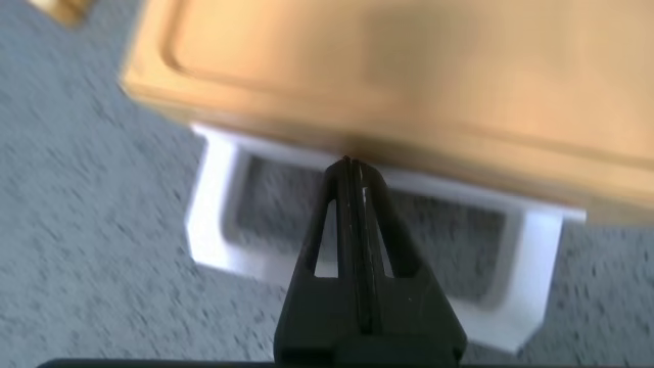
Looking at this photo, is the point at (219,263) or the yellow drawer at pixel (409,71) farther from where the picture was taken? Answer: the point at (219,263)
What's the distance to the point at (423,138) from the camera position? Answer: about 9.5 cm
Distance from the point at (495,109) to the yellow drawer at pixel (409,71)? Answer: about 2.8 cm
